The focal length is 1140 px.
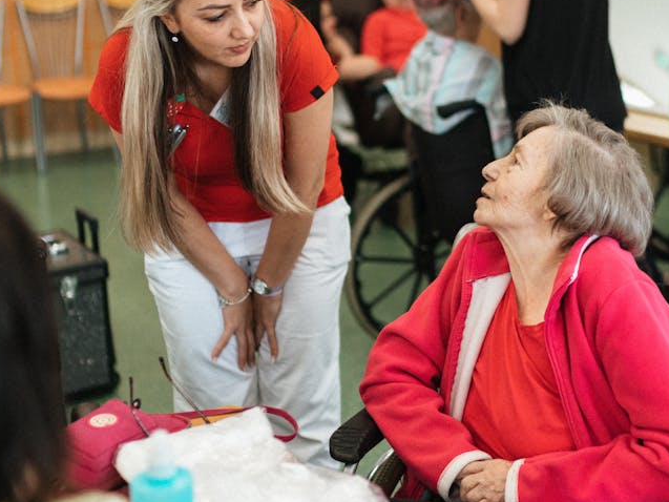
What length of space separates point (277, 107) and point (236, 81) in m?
0.09

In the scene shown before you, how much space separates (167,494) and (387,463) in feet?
2.89

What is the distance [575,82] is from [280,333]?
1284mm

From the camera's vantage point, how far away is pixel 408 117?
337 centimetres

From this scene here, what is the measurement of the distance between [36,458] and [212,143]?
4.17ft

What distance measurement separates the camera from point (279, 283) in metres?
2.30

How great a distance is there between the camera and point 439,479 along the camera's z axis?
183 cm

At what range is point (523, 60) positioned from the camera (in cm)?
318

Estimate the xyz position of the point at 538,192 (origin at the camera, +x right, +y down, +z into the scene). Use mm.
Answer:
(339, -96, 1870)

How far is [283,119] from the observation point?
216 cm

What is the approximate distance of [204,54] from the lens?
2.06 m

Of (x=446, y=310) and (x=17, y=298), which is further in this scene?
(x=446, y=310)

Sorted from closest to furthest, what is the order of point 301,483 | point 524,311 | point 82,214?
1. point 301,483
2. point 524,311
3. point 82,214

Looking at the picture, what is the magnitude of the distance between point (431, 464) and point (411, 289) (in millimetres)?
2539

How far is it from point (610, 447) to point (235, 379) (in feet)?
3.02

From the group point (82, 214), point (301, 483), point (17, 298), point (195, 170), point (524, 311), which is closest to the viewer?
point (17, 298)

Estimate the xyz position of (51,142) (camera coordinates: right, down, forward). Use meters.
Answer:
(-1.81, -0.71, 7.50)

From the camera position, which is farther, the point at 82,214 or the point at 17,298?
the point at 82,214

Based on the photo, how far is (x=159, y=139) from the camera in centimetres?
212

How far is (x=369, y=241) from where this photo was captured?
5000 millimetres

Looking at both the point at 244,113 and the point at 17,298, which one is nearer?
the point at 17,298

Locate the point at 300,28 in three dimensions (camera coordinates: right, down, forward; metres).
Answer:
(-0.06, -0.42, 2.15)

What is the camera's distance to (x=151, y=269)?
2.30 metres
